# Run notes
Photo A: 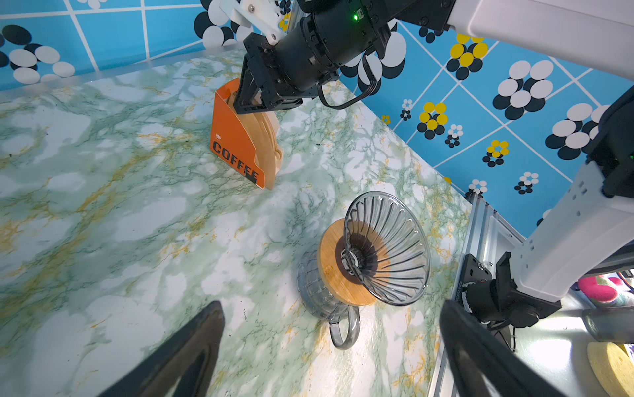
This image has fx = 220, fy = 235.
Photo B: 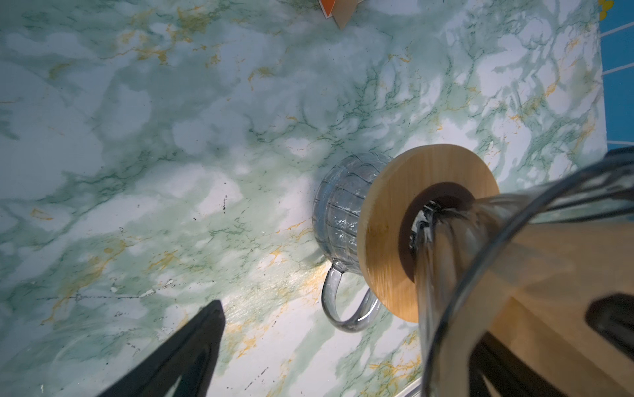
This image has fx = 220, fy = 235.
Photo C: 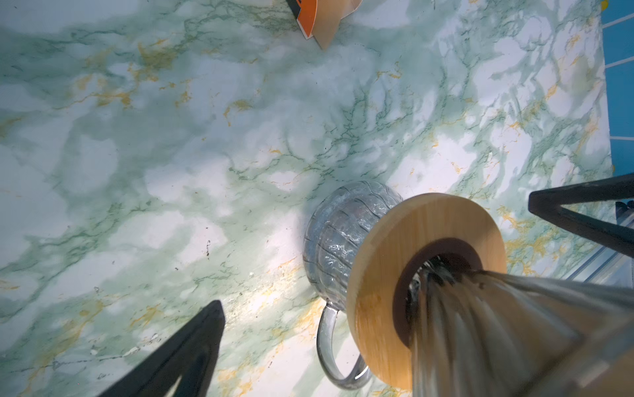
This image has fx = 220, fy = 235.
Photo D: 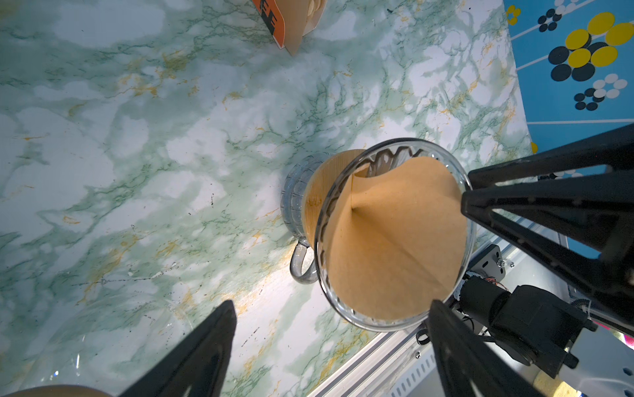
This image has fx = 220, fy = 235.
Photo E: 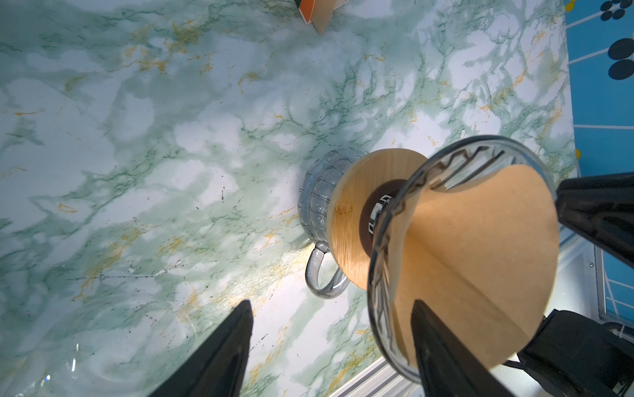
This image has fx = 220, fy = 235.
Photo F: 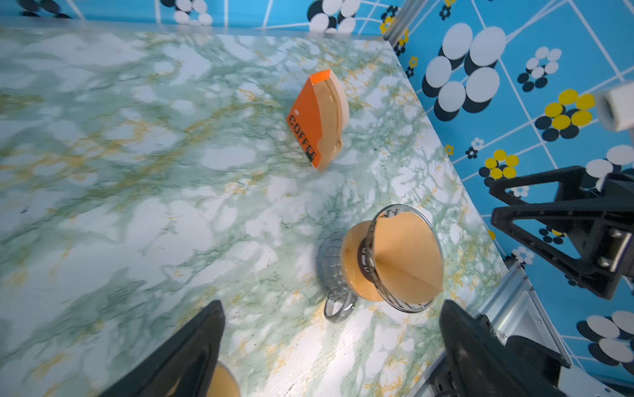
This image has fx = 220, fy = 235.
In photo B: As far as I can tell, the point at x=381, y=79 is 22.5 centimeters from the camera.
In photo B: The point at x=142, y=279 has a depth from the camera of 17.9 centimeters.
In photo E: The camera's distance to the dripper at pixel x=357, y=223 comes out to 15.0 centimeters.
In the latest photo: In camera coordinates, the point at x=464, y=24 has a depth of 57.4 centimeters.
